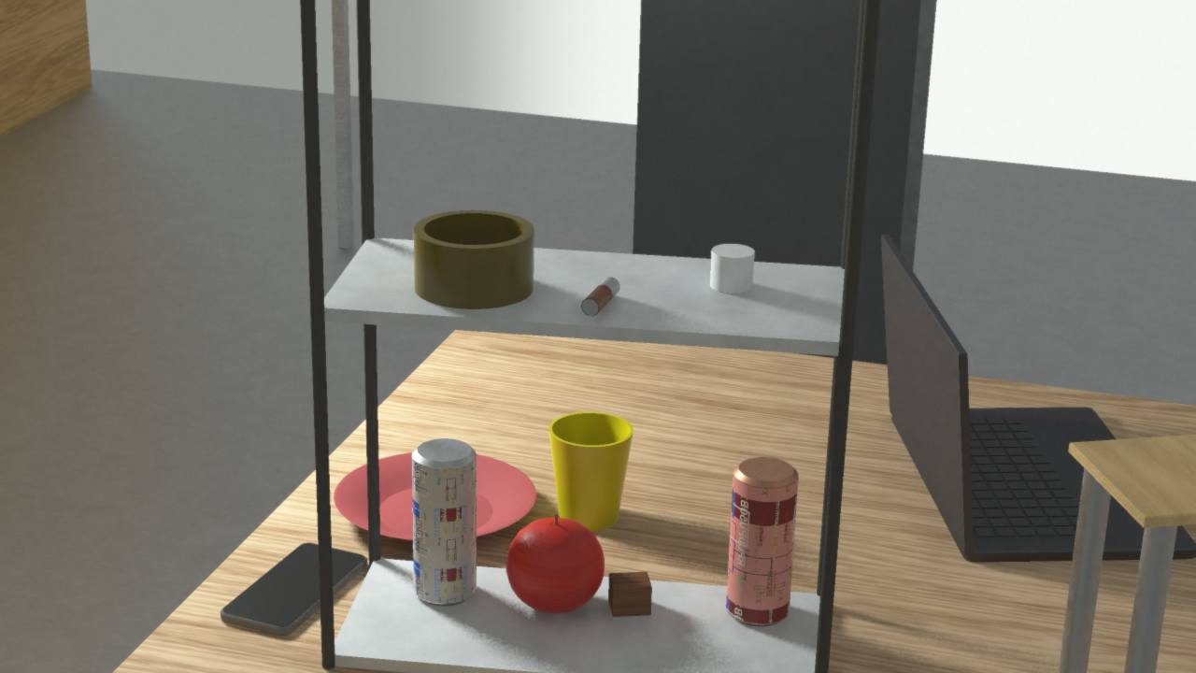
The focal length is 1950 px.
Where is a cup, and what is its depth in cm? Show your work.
Pixel: (590, 466)
Edges: (553, 464), (624, 476)
Size in pixels = √((624 − 553)² + (476 − 464)²) = 72 px
True size ≈ 6.5 cm
Depth = focal length × true size ÷ size in pixels = 1950 × 6.5 ÷ 72 = 176.0 cm
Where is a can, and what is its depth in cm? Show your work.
Pixel: (761, 541)
Edges: (755, 626), (767, 457)
Size in pixels = √((767 − 755)² + (626 − 457)²) = 169 px
True size ≈ 14.1 cm
Depth = focal length × true size ÷ size in pixels = 1950 × 14.1 ÷ 169 = 162.7 cm
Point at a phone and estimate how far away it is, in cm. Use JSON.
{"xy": [290, 591], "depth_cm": 166.0}
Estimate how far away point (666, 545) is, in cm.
177.1
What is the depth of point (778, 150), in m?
3.286
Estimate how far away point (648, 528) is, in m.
1.801
